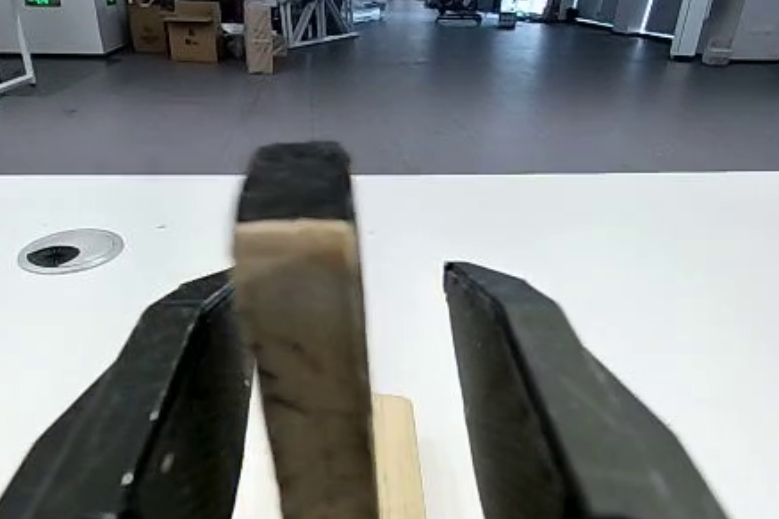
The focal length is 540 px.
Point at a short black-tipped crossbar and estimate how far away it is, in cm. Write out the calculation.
Pixel: (305, 375)
Edge pixels: (263, 397), (369, 388)
Apparent span = sqrt((369 - 263)**2 + (397 - 388)**2) = 106 px
Actual span ~ 1.3 cm
Depth = focal length * actual span / apparent span = 540 * 1.3 / 106 = 6.6 cm
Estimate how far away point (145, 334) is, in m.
0.072
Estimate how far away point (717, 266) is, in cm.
33.5
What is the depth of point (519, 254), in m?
0.345
